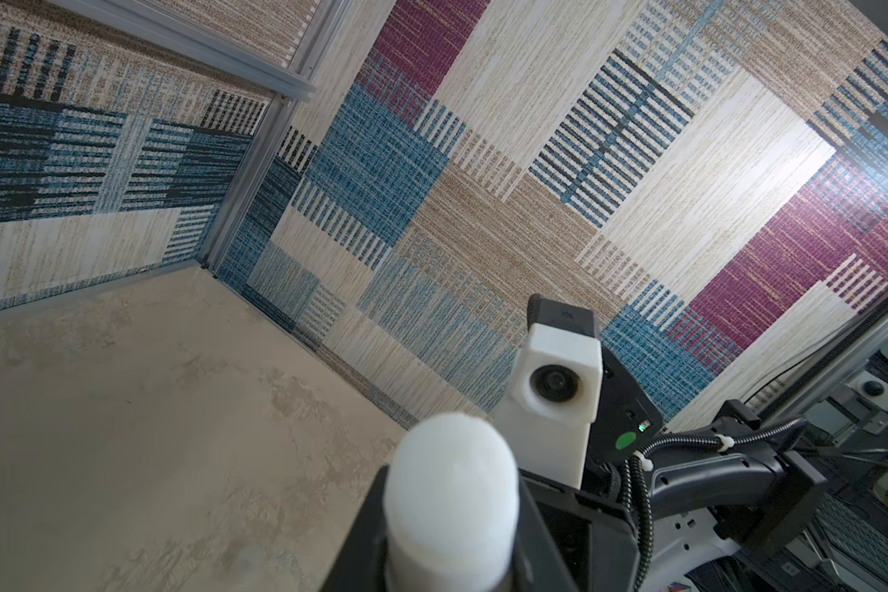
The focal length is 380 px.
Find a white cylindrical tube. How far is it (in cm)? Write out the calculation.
Position in the image: (450, 501)
Endpoints: (385, 516), (517, 516)
Size in pixels = 517 - 385 = 132 px
Actual size ~ 2.2 cm
Depth = focal length * actual size / size in pixels = 380 * 2.2 / 132 = 6.3 cm
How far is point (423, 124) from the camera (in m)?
0.660
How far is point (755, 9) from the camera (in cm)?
54.4
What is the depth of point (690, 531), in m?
0.391
